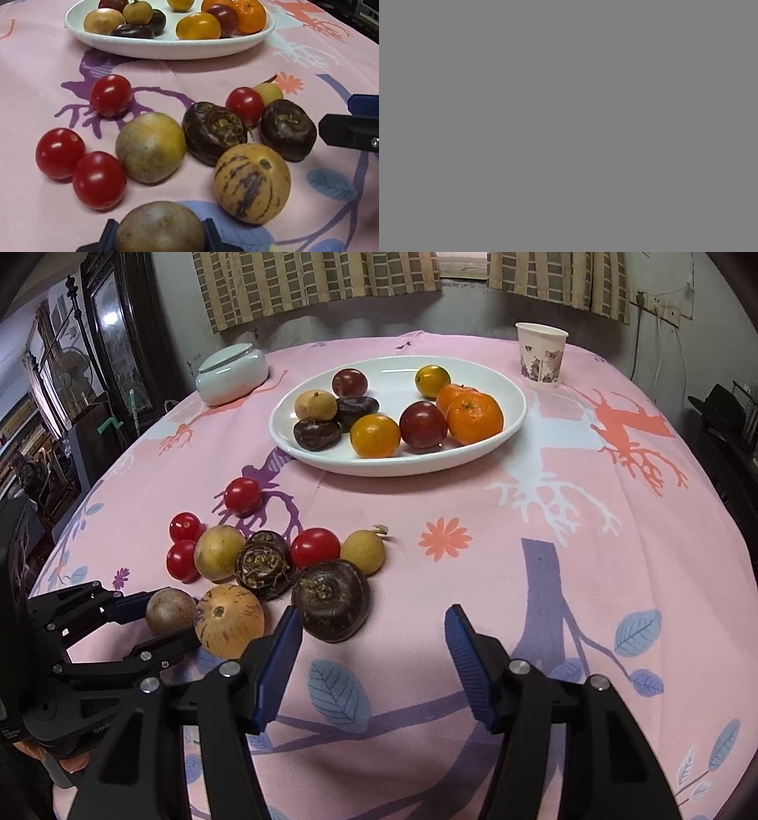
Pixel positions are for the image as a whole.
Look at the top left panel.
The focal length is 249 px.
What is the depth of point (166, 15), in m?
0.298
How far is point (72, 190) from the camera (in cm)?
14.2
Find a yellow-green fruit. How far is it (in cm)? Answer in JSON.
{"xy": [151, 147], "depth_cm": 12.9}
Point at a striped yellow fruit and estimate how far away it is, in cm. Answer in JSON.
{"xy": [252, 184], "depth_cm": 10.6}
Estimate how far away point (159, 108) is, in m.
0.183
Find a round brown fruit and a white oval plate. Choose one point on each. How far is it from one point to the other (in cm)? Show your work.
Round brown fruit: pixel (159, 243), depth ≈ 9.3 cm
White oval plate: pixel (171, 49), depth ≈ 18.9 cm
Difference across the image ≈ 12.4 cm
Depth difference = 18.9 - 9.3 = 9.6 cm
Straight-line distance = √(difference across the image² + depth difference²) = √(12.4² + 9.6²) = 15.7 cm
